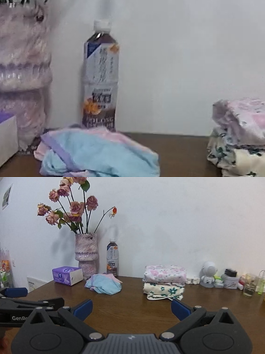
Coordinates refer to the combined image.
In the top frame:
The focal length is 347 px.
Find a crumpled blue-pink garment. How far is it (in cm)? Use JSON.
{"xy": [99, 159], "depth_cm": 46.4}
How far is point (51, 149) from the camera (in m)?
0.527
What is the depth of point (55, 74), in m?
0.673
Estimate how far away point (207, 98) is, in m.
0.668
